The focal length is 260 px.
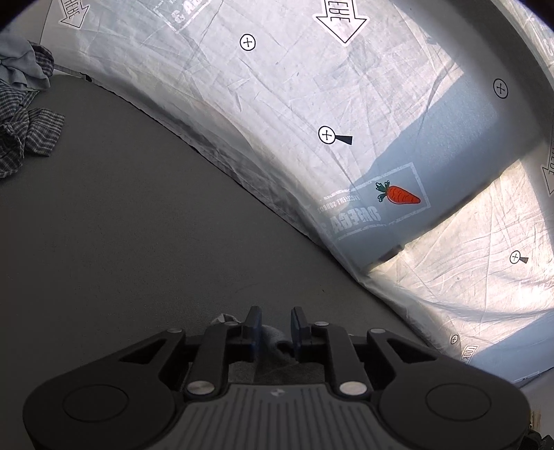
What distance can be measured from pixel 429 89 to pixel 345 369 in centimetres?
36.1

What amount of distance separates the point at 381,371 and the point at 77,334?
0.215m

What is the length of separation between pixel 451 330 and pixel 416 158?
0.459m

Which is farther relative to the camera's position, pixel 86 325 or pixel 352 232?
pixel 352 232

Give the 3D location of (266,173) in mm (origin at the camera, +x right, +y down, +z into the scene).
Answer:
(-17, -133, 423)

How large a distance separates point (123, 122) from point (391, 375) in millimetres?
448

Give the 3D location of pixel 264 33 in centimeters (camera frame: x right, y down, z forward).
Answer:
(-1.7, -31.4, 27.3)

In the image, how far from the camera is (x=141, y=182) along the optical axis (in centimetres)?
28.6

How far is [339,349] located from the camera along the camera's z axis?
8.2 centimetres

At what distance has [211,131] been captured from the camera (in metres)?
0.396

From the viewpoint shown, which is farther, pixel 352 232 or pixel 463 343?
pixel 463 343

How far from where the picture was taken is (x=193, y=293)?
25.2 centimetres

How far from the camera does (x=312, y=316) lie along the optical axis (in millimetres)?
338

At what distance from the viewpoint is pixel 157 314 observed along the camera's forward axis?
8.48 inches

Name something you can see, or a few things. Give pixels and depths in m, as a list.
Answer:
- printed white sheet (312,104): 0.327 m
- desk (121,242): 0.229 m

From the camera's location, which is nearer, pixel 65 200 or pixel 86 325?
pixel 86 325

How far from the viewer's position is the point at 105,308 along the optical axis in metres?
0.185

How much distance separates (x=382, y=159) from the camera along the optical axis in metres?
0.338
